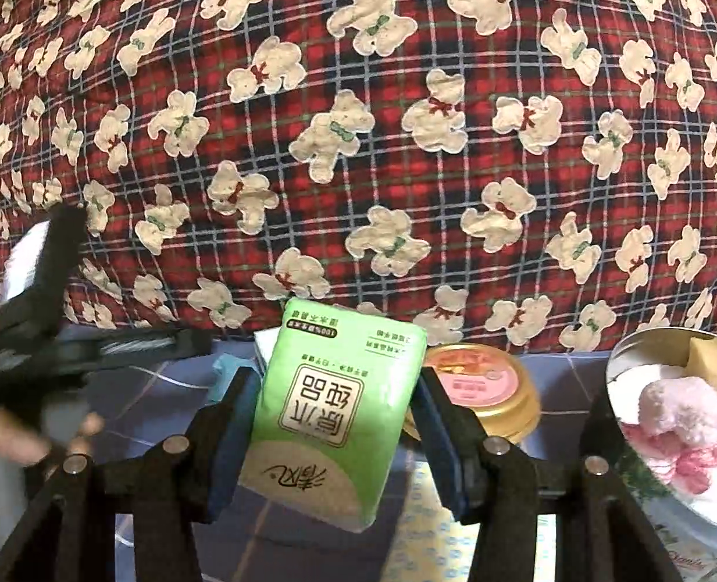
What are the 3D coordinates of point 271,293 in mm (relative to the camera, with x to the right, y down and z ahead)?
(-92, 3, 372)

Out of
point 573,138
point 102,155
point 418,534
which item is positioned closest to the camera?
point 418,534

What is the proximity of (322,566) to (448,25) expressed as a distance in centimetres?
41.4

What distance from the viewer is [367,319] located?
0.12 meters

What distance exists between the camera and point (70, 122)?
303mm

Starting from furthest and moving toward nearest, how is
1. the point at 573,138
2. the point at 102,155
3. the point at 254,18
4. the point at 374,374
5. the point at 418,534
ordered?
1. the point at 102,155
2. the point at 573,138
3. the point at 254,18
4. the point at 418,534
5. the point at 374,374

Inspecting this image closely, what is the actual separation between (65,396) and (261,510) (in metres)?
0.14

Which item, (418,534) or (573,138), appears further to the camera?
(573,138)

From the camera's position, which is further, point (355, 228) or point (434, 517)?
point (355, 228)

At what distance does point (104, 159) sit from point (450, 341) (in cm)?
45.2

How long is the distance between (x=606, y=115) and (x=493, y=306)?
24.2 centimetres

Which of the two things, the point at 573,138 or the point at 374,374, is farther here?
the point at 573,138

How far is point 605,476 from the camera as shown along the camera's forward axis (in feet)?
0.20

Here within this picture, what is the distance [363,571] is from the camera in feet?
0.52

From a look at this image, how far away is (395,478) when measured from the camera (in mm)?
229

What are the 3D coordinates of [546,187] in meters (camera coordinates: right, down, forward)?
(0.184, -0.099, 0.303)

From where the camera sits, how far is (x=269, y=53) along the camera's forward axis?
26.7 cm

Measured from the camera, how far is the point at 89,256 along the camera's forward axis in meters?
0.38

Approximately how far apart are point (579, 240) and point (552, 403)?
16.9 cm

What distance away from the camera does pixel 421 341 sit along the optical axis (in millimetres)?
111

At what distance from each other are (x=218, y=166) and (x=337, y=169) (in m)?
0.12

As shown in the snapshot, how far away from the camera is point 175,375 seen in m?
0.34

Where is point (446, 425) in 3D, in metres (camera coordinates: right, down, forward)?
(0.024, 0.036, 0.088)
